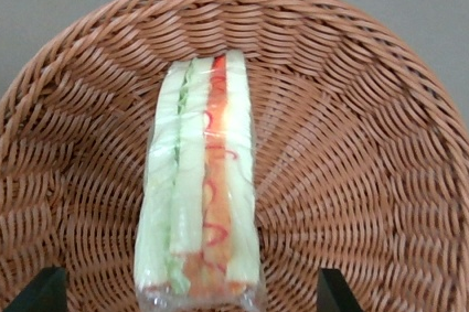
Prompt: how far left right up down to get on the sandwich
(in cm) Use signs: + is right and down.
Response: [0.1, -2.7]

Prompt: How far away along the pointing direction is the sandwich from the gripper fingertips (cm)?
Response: 2.6

